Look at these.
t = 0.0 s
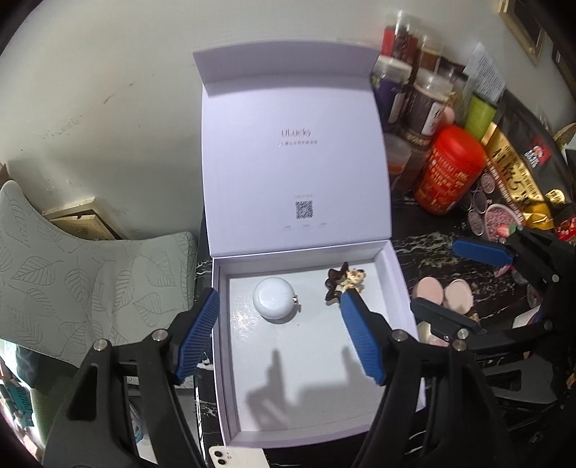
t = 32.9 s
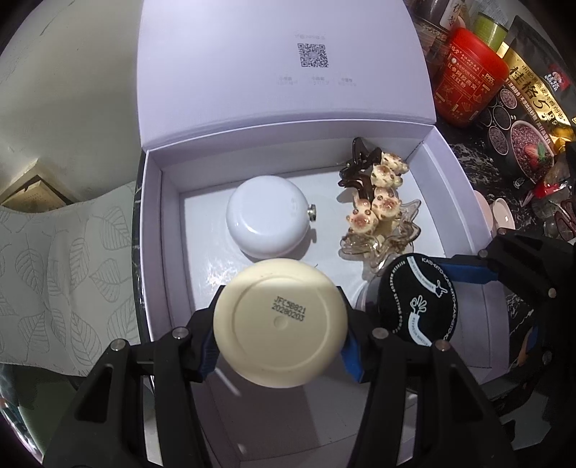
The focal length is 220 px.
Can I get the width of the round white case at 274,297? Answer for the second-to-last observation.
Looks like 5 cm.
